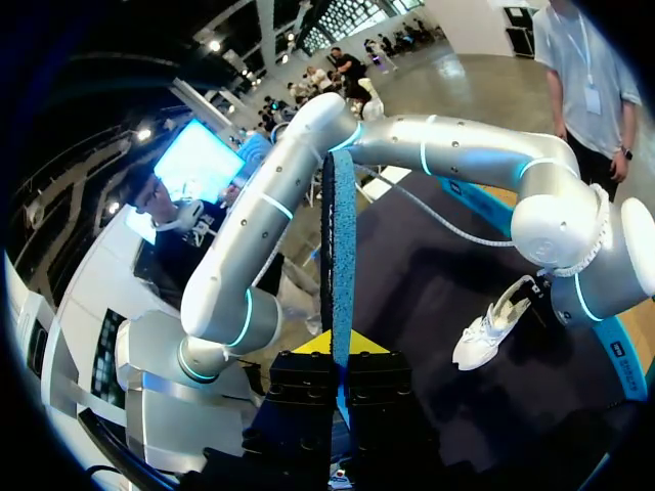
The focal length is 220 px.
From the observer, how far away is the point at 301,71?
497.2 centimetres

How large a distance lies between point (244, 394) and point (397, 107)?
4251mm

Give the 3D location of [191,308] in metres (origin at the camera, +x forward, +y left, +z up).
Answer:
(0.267, 0.233, -0.088)

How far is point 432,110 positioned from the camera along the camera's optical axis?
2528 mm

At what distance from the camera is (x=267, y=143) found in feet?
8.842

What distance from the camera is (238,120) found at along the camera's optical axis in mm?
5412

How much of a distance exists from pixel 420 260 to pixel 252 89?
7.549 m

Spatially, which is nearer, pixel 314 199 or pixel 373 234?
pixel 373 234

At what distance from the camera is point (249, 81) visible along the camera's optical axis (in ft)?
15.977

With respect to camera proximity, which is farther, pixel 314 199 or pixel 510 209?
pixel 314 199

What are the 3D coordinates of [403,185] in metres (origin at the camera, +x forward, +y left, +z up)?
(0.944, -0.288, 0.308)

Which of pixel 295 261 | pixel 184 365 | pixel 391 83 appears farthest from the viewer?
pixel 391 83

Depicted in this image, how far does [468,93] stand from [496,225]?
3.272m

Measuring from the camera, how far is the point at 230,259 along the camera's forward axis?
29.9 centimetres

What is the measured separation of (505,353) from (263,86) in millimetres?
7808

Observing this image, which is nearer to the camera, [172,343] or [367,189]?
[172,343]

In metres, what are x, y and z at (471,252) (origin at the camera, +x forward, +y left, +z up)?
(0.600, -0.412, -0.002)

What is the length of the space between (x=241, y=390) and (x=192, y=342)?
0.221 m

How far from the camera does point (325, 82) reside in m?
4.527

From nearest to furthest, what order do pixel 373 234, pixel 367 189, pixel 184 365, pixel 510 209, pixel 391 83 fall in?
pixel 184 365 < pixel 510 209 < pixel 373 234 < pixel 367 189 < pixel 391 83

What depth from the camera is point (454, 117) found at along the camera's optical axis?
2.175m

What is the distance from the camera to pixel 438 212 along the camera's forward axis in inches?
29.68

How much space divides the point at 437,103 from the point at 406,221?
305.2cm
